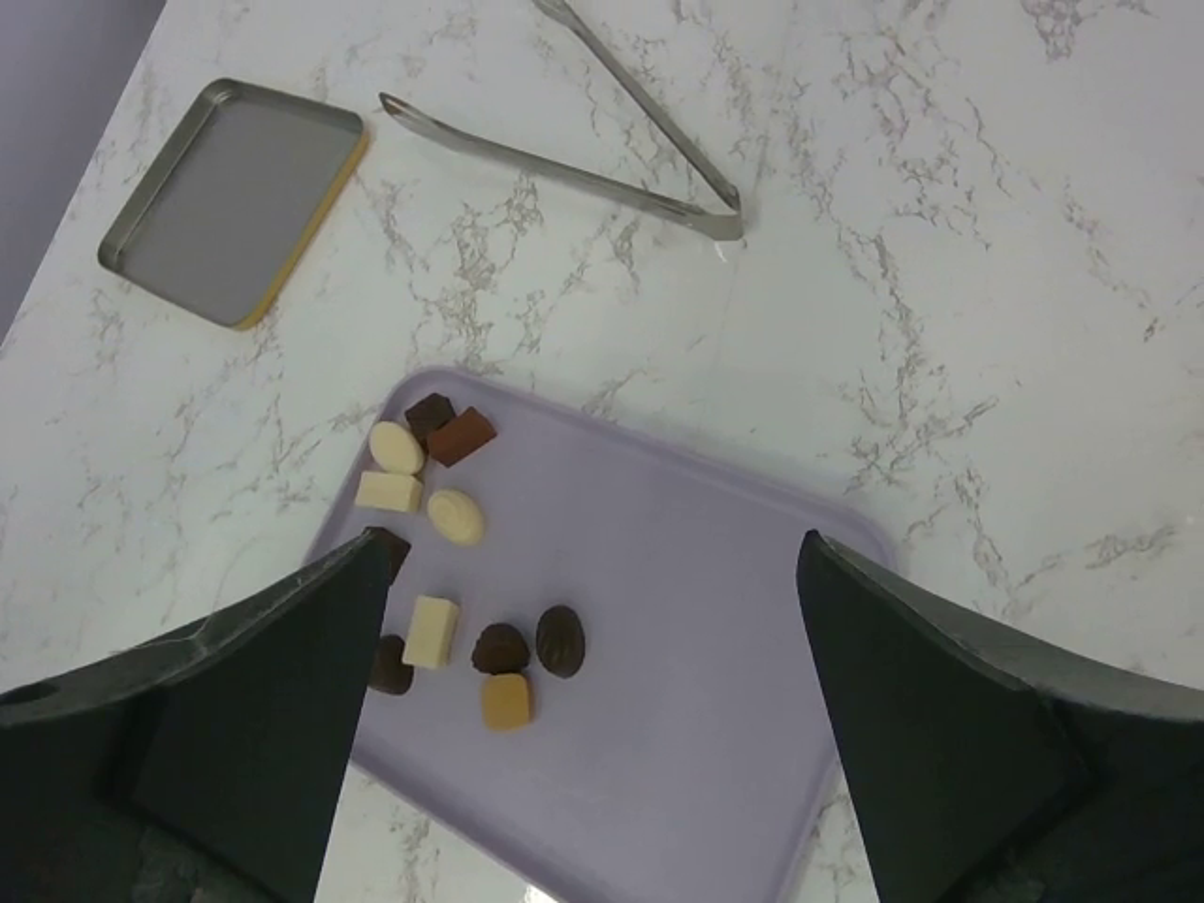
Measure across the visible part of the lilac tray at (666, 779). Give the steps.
Actual span: about 22.3 cm
Opposite edges: (500, 861), (652, 440)
Span in the image = sqrt((652 - 500)^2 + (861 - 440)^2) = 448 px
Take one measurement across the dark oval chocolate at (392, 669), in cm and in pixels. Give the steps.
Actual span: about 3.0 cm
Opposite edges: (388, 693), (399, 636)
Span in the image = sqrt((399 - 388)^2 + (693 - 636)^2) = 58 px
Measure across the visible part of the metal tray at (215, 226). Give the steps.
Actual span: about 18.8 cm
Opposite edges: (169, 300), (294, 97)
Span in the image = sqrt((294 - 169)^2 + (300 - 97)^2) = 238 px
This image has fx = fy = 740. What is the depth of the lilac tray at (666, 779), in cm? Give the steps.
Distance = focal length * actual span / span in the image = 740 * 22.3 / 448 = 36.8 cm
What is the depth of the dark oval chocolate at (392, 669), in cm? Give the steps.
Distance = focal length * actual span / span in the image = 740 * 3.0 / 58 = 38.3 cm
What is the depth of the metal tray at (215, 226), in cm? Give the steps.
Distance = focal length * actual span / span in the image = 740 * 18.8 / 238 = 58.5 cm
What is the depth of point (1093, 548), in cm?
32.8
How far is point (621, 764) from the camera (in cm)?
35.6
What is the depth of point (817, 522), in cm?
36.4
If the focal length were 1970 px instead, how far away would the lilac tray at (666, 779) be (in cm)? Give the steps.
Distance = focal length * actual span / span in the image = 1970 * 22.3 / 448 = 98.1 cm
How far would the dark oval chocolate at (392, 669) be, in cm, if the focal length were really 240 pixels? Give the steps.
Distance = focal length * actual span / span in the image = 240 * 3.0 / 58 = 12.4 cm
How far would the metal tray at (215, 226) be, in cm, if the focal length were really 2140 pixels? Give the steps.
Distance = focal length * actual span / span in the image = 2140 * 18.8 / 238 = 169.0 cm
